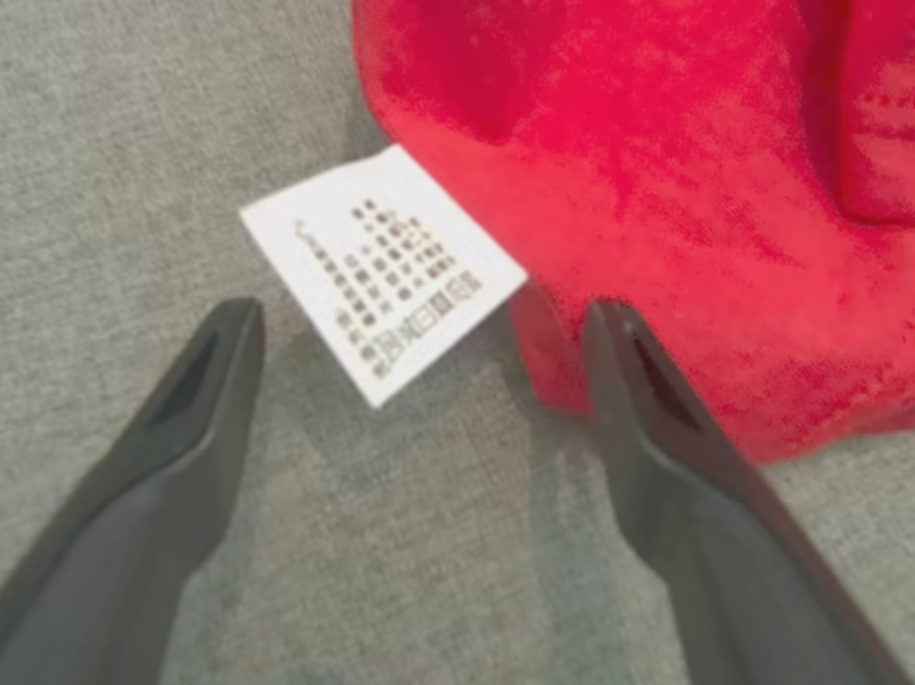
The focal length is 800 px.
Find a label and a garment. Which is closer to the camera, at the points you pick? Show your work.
Label: at (383, 271), depth: about 9.7 cm
Garment: at (827, 43), depth: about 12.4 cm
Depths: 9.7 < 12.4
Closer to the camera: label
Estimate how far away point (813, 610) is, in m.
0.065
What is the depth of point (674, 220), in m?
0.120
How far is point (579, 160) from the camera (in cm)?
12.2
